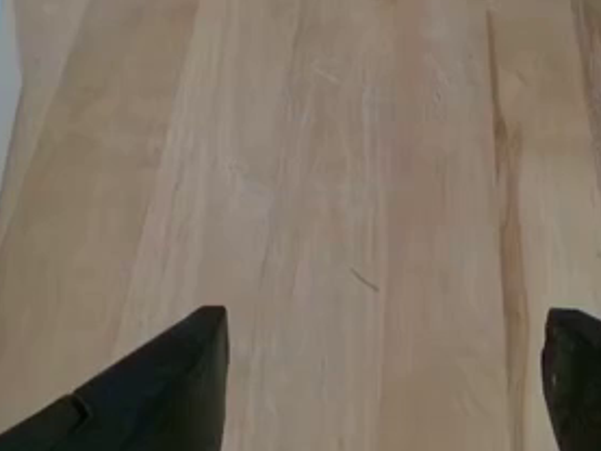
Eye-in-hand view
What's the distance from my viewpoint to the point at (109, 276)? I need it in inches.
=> Maybe 9.9 in.
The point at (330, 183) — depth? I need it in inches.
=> Depth: 11.2 in.
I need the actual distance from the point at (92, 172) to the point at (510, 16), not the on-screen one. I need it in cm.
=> I get 22.1 cm.
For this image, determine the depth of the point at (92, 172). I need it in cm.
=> The depth is 27.2 cm.
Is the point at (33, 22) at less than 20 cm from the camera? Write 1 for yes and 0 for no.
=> 0
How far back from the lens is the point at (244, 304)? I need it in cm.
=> It's about 25.4 cm away.
